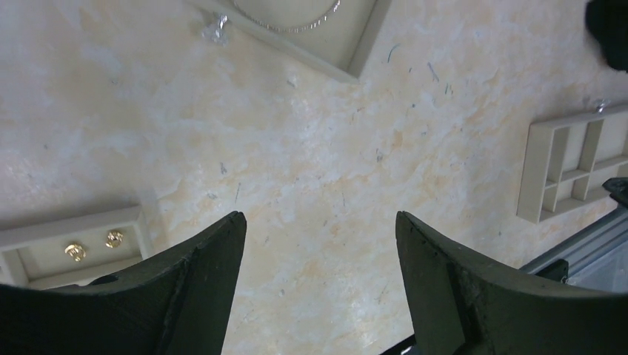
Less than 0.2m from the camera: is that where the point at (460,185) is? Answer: no
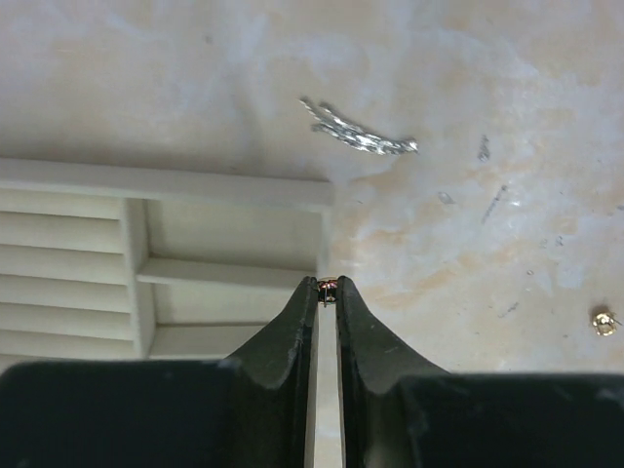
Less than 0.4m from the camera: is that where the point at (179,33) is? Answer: yes
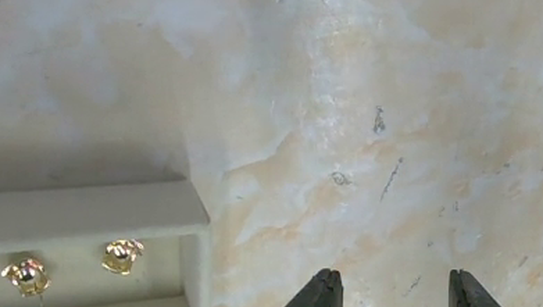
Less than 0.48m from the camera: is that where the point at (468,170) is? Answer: yes
